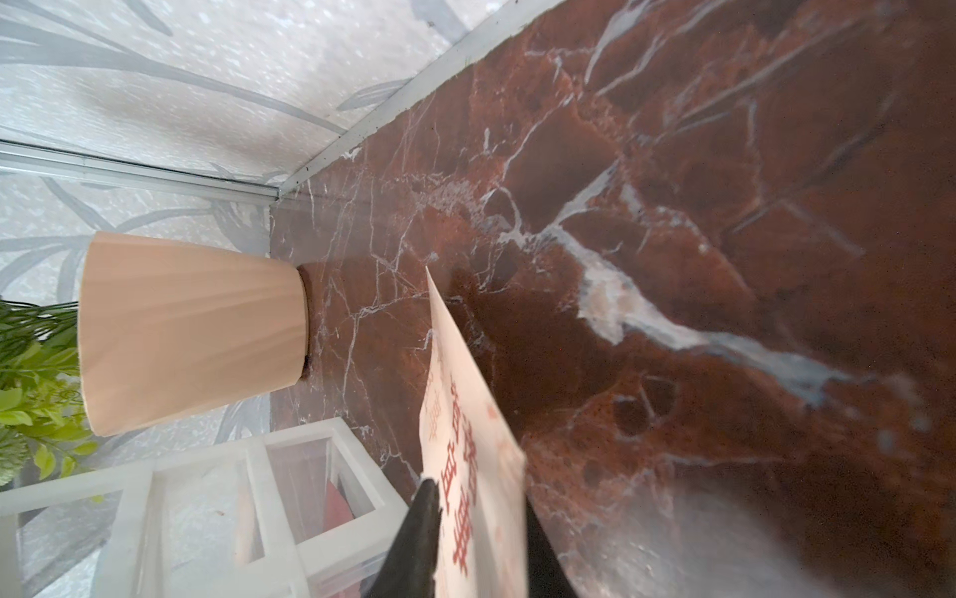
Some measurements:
how much distance between gripper fingers and the flower pot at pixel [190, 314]
A rough figure will do. Use a full sentence. Answer: Measured from the fingertips, the flower pot is 14 inches away.
Estimate how far from the lens the beige card at pixel [483, 549] is. A rough figure will do. Use a full sentence. Answer: From the viewpoint of this photo, the beige card at pixel [483, 549] is 3 inches away.
